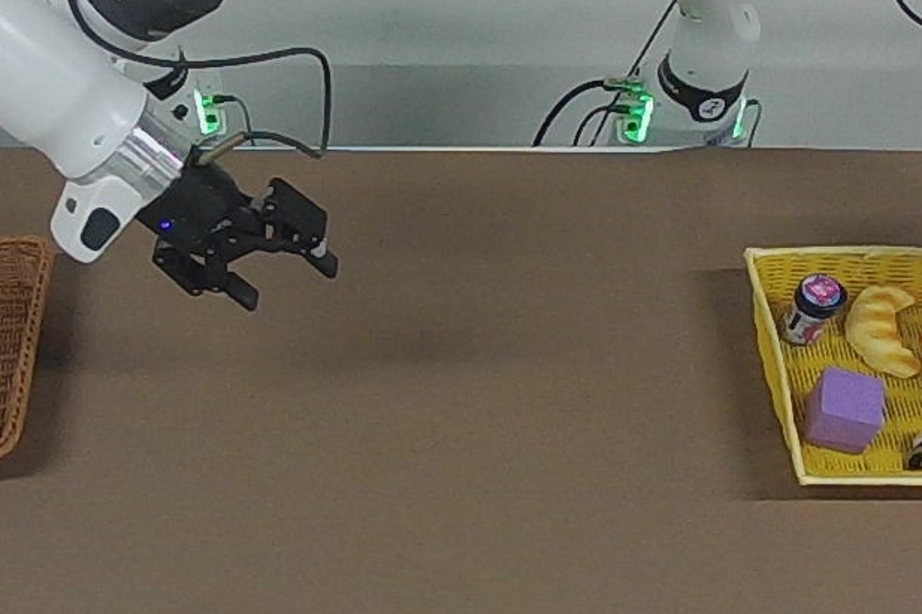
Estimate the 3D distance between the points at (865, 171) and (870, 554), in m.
0.557
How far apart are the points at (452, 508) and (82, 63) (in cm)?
55.8
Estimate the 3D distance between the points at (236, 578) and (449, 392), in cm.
30.2
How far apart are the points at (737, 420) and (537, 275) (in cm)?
28.8
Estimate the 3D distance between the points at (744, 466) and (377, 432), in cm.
39.1
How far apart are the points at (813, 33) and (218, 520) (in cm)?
157.7
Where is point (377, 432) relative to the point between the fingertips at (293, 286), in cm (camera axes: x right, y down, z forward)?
6.9, 15.2, 17.8
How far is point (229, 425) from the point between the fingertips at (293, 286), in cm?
24.9
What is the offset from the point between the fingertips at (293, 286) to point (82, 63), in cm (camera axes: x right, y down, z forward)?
-11.7, -14.2, -19.8
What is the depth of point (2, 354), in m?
1.016
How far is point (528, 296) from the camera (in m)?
1.104
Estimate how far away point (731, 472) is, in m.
0.968
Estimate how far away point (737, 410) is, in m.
1.013
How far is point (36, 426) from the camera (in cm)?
98.6
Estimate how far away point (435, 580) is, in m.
0.895
